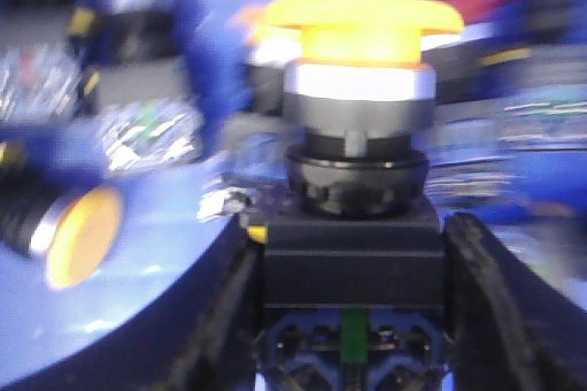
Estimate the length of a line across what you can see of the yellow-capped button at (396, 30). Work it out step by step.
Actual size ≈ 3.0 cm
Edges: (301, 30), (461, 30)
Size in the image = 461 - 301 = 160 px
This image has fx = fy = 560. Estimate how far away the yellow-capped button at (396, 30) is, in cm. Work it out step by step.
Distance from the camera = focal length × actual size / size in the image = 560 × 3.0 / 160 = 10.5 cm
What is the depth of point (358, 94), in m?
0.10
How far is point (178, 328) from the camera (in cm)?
7.5
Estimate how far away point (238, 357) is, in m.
0.09
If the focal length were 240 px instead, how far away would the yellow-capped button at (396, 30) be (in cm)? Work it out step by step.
Distance from the camera = focal length × actual size / size in the image = 240 × 3.0 / 160 = 4.5 cm
